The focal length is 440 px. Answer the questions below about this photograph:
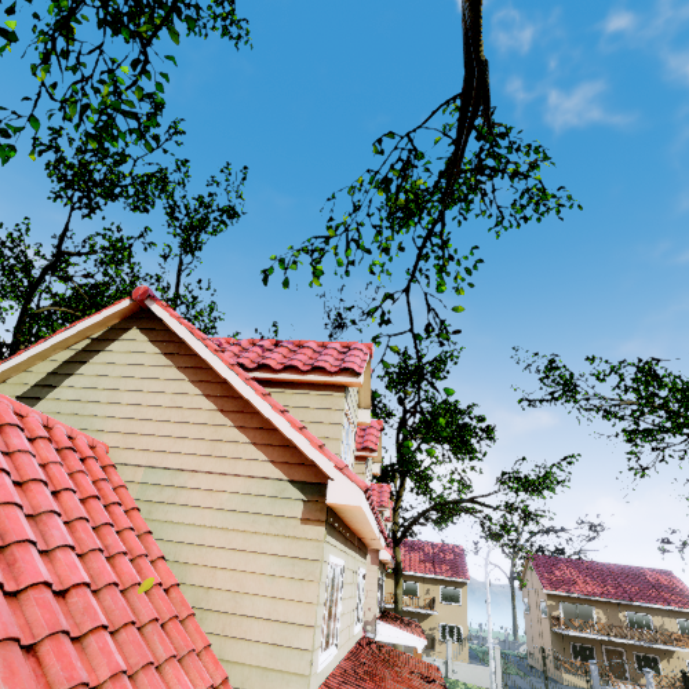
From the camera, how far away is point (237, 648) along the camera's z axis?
573 centimetres

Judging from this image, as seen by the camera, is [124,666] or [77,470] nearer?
[124,666]

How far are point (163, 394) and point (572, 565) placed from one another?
51996 millimetres

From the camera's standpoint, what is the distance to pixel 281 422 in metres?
6.78

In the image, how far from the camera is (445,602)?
43.6m

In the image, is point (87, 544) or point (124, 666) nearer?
point (124, 666)

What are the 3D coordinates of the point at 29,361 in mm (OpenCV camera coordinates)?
(-5923, 322, 7991)

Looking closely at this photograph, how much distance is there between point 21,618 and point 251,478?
139 inches

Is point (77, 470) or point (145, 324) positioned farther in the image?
point (145, 324)

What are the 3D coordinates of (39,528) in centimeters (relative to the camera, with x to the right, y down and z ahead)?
(-301, 181, 426)

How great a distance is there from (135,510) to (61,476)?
61.3 inches

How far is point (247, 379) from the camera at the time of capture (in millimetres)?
7287

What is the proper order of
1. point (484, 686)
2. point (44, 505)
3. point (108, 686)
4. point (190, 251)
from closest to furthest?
1. point (108, 686)
2. point (44, 505)
3. point (190, 251)
4. point (484, 686)

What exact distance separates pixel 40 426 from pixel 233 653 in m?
3.82

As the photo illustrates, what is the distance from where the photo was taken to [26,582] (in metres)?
3.55

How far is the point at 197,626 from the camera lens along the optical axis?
566 cm

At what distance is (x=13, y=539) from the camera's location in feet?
12.2

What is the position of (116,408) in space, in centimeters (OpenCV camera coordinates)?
(-398, 111, 751)

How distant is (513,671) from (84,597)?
49267mm

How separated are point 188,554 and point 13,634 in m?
3.39

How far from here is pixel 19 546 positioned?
3756 mm

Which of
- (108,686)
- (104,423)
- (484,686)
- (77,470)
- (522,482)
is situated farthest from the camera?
(484,686)

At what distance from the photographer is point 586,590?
141 feet
